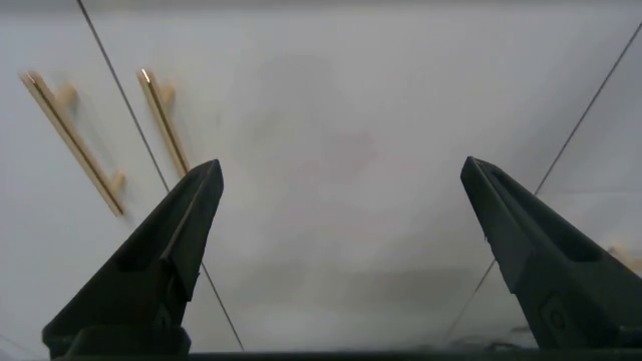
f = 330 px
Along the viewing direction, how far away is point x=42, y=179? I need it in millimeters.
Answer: 297 millimeters.
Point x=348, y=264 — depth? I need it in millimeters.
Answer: Maybe 438 millimeters.
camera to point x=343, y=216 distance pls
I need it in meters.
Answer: The camera is 0.362 meters from point x=343, y=216.
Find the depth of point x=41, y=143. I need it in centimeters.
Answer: 26.9 centimeters, roughly.
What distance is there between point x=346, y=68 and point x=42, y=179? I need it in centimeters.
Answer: roughly 29.3 centimeters
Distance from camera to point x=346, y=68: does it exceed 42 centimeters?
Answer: No
